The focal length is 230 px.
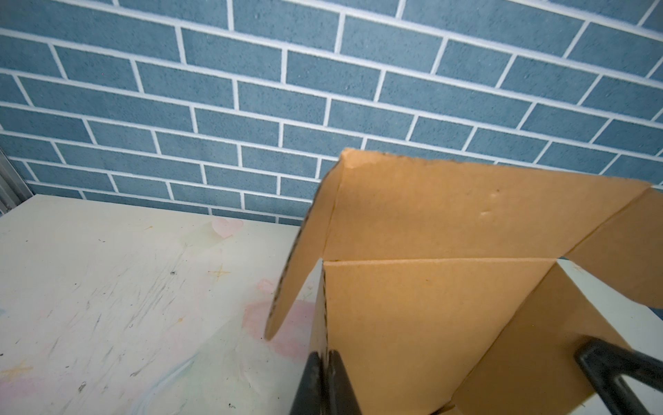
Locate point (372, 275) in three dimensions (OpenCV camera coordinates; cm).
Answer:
(2.5, 2.3, 11.8)

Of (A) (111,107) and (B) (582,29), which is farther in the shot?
(A) (111,107)

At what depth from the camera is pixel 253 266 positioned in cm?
36.0

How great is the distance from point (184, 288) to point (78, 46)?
12.06 inches

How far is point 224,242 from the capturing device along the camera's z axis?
15.17 inches

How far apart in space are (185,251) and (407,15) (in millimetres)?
415

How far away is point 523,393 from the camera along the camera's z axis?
0.500ft

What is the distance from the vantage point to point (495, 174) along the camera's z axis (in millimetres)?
93

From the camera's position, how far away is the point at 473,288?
13.7cm

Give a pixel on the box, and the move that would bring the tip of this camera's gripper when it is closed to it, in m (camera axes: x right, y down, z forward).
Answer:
(430, 305), offset (0.065, -0.007, 0.045)

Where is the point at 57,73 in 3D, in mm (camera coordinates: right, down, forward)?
(-342, -186, 302)

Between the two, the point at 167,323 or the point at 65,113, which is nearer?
the point at 167,323

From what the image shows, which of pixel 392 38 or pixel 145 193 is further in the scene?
pixel 145 193

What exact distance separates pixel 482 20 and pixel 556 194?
0.280 meters

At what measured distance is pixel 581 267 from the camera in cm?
12.9

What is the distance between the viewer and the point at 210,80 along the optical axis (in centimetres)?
30.7

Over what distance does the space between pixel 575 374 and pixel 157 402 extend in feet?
1.080

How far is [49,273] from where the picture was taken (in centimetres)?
30.3
